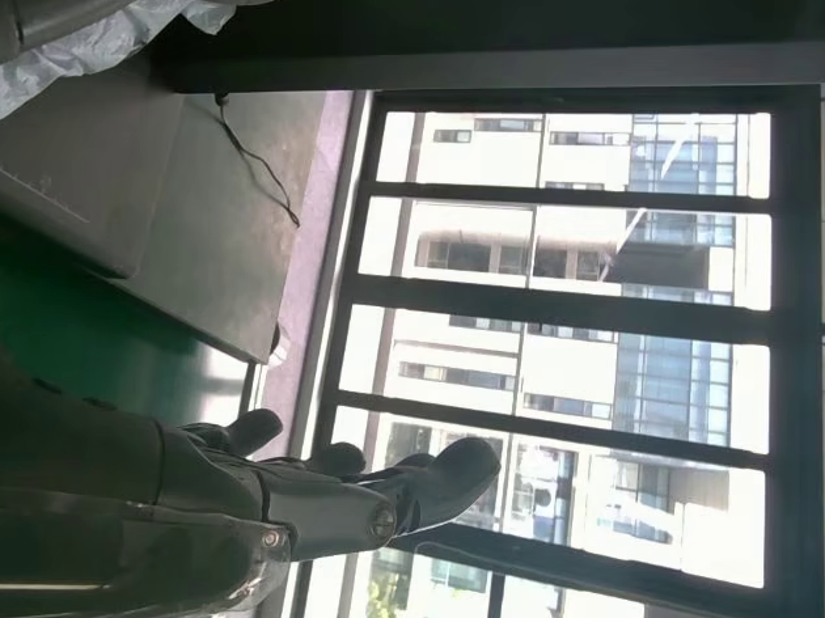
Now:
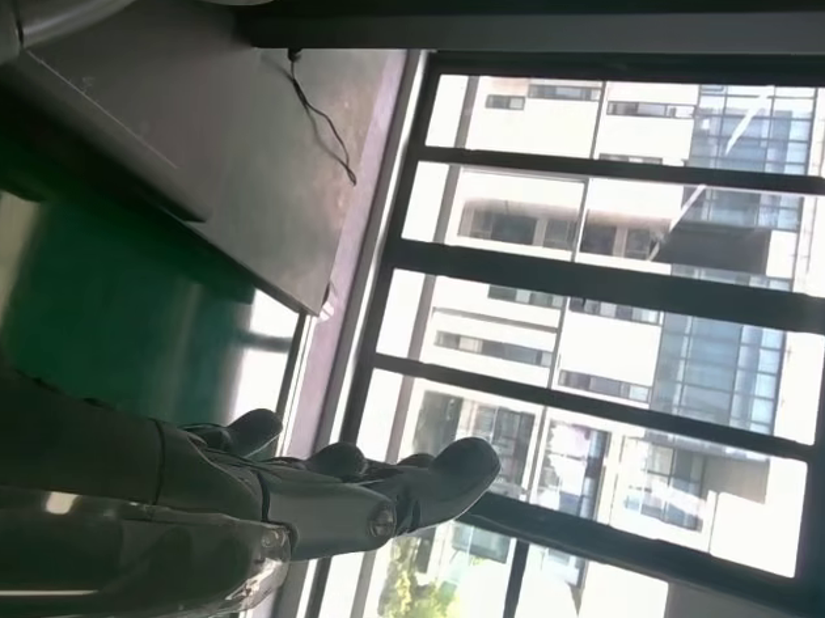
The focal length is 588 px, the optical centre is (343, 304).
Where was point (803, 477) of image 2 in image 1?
[762, 484]
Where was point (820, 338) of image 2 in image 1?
[764, 349]
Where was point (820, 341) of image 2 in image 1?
[764, 351]
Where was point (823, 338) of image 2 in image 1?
[766, 349]
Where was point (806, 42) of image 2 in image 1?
[721, 73]
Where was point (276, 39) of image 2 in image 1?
[201, 85]
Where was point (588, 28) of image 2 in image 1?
[510, 65]
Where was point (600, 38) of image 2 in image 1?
[523, 75]
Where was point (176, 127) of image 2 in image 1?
[89, 181]
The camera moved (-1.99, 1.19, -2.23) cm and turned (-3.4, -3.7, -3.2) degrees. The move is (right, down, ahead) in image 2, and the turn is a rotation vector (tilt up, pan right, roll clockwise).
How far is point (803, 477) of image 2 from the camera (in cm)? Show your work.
Match in image 1: (762, 484)
Lens distortion: small
Without the rotation = (762, 484) rotated by (3.4, 3.7, 3.2) degrees = (803, 479)
Parallax in y = 479 − 477 = 2 px, too small to triangulate
Depth by eye ≈ 241.2 cm
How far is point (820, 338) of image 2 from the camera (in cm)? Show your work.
Match in image 1: (764, 349)
Lens distortion: small
Without the rotation = (764, 349) rotated by (3.4, 3.7, 3.2) degrees = (820, 341)
Parallax in y = 341 − 338 = 3 px, too small to triangulate
Depth by eye ≈ 252.4 cm
